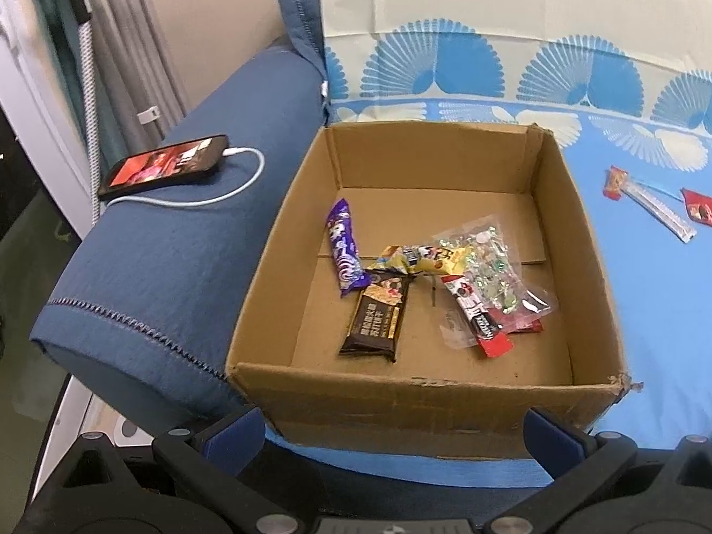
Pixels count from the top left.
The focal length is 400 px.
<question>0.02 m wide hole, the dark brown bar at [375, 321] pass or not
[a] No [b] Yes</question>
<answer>a</answer>
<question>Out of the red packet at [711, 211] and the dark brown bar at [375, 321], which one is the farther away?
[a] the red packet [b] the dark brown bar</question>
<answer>a</answer>
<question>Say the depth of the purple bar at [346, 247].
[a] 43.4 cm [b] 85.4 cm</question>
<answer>a</answer>
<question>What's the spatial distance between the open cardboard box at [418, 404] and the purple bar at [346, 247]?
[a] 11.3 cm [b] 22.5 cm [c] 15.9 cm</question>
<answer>b</answer>
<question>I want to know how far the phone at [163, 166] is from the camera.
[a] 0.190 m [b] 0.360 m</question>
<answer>b</answer>
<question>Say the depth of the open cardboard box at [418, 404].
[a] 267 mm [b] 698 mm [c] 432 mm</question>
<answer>a</answer>
